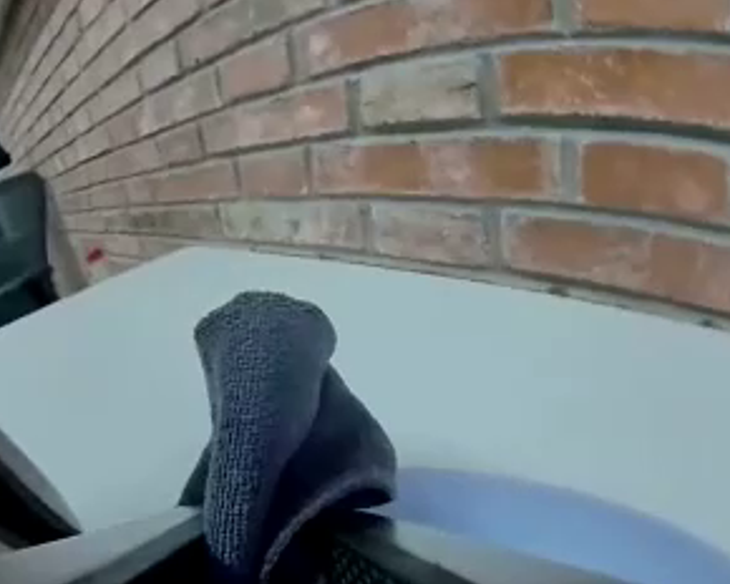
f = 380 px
Where in the image do you see a dark cloth, and how far from the camera (in mm)? Answer: column 273, row 406, 90 mm
